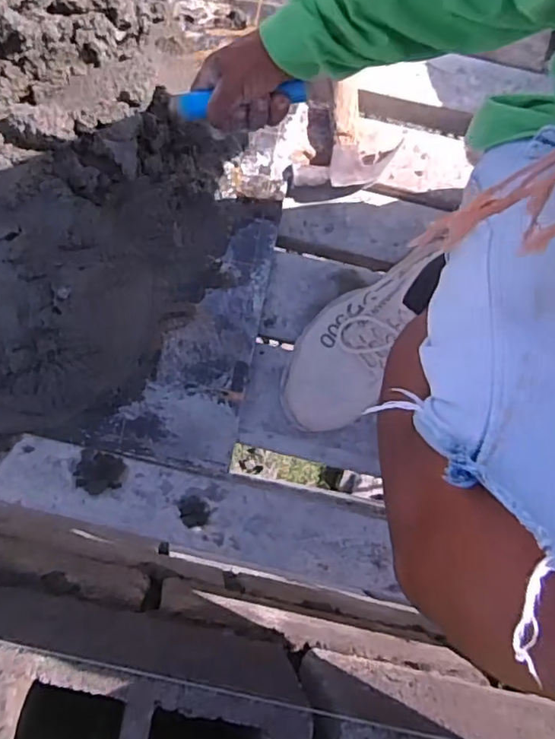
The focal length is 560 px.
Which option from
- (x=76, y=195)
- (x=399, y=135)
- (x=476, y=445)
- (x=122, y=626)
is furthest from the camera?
(x=399, y=135)

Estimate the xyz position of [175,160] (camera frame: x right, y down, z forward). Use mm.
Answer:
(-118, -240, 617)

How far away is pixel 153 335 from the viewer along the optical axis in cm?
62.0

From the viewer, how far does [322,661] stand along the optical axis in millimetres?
657

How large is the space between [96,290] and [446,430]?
16.89 inches

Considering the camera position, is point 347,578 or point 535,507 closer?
point 535,507

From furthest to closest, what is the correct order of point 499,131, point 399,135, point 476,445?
point 399,135, point 499,131, point 476,445

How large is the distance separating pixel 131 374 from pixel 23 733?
35.3 cm

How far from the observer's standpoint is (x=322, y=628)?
2.629 ft

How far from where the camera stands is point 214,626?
2.266 ft

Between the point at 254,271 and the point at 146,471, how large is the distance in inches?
10.20

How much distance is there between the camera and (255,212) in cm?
64.8

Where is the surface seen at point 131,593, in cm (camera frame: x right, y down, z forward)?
(-19.9, 29.8, 75.0)

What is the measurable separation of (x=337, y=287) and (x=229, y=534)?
306 mm

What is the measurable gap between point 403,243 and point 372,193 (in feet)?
0.239

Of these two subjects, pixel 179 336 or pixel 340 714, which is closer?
pixel 340 714

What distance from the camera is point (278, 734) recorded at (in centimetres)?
49.5

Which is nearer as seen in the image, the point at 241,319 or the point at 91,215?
the point at 91,215

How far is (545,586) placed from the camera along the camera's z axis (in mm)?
192

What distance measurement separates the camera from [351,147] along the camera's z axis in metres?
0.666

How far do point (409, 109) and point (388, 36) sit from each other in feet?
0.854

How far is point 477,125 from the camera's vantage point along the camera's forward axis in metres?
0.495

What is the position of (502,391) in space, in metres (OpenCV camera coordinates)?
(0.092, 0.008, 0.247)
